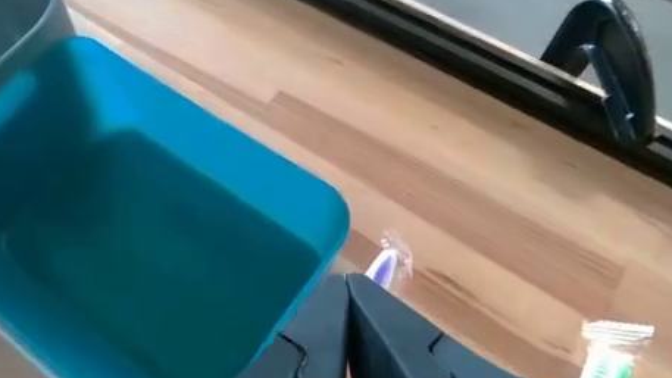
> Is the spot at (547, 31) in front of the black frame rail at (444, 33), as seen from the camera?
no
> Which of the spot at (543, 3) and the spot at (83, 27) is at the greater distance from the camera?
The spot at (543, 3) is deeper.
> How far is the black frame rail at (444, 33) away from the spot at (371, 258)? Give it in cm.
Just about 16 centimeters.
